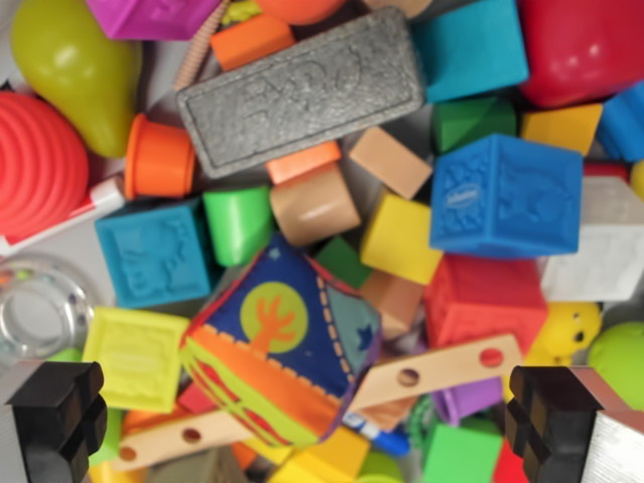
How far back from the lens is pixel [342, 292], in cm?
26.4
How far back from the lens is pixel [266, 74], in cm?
26.4
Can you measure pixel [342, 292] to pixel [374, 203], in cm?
8.6
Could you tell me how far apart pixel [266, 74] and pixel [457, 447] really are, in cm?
26.5
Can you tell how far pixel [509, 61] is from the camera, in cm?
25.5
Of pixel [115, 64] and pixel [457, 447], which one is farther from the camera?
pixel [457, 447]
